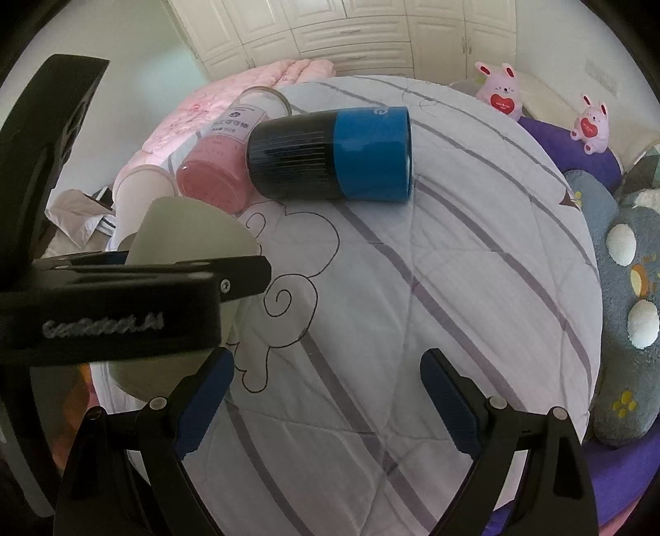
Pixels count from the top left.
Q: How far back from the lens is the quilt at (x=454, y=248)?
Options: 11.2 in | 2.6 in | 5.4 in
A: 5.4 in
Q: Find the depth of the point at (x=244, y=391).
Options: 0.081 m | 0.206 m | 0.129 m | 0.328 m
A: 0.129 m
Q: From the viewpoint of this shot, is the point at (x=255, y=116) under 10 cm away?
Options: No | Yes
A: No
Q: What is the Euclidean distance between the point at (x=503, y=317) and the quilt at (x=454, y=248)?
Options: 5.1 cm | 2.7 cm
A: 5.1 cm
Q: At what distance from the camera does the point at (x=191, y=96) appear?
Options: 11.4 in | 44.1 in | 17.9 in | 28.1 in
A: 44.1 in
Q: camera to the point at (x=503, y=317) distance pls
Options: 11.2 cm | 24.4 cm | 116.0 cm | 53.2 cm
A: 11.2 cm
